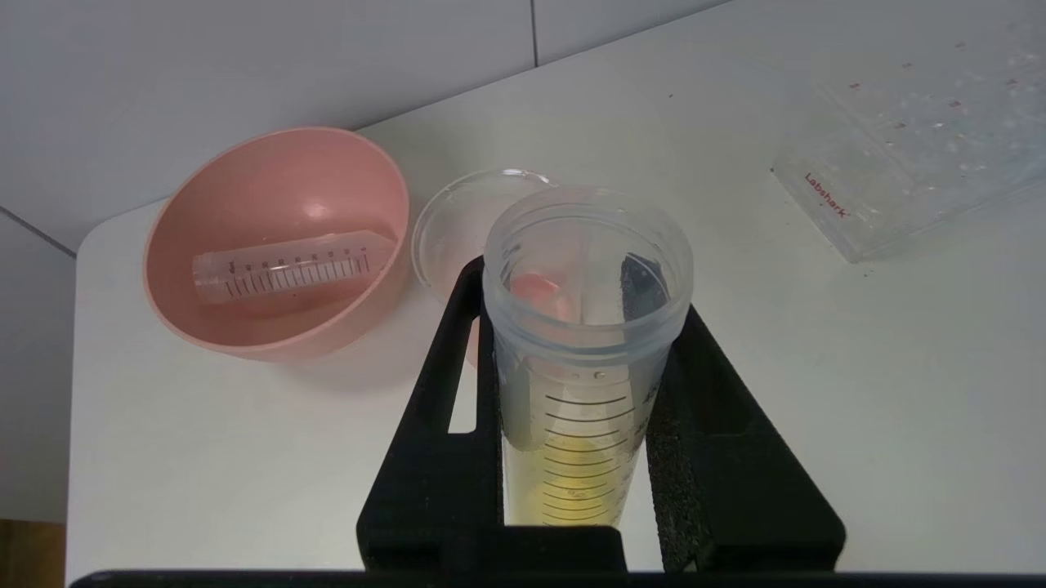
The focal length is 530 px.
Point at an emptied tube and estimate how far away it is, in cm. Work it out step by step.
Pixel: (290, 265)
Edges: (289, 242), (297, 295)
Span in pixels = √((297 − 289)² + (295 − 242)²) = 54 px
Actual span ≈ 3.4 cm
Distance from the camera = focal length × actual span ÷ span in pixels = 530 × 3.4 ÷ 54 = 33.4 cm
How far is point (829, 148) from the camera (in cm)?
35.2
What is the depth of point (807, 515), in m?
0.07
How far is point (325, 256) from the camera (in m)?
0.33
